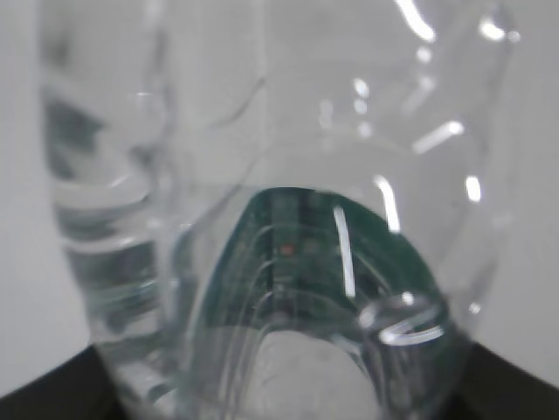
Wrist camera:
> Work out how far pixel (27, 304) is from the camera's viewpoint. Measure in centimetres. A rough figure will do.
around 33 cm
> How far is pixel (37, 237) from me, looking through this camera (centimetres)? A rough figure will do.
around 33 cm
> What's the z-distance of pixel (58, 329) from the camera (centimetres)? A rough figure will do.
around 37 cm
> What is the true 3D distance from pixel (37, 237) to pixel (514, 342) (centimetres)? A rough figure will do.
around 35 cm
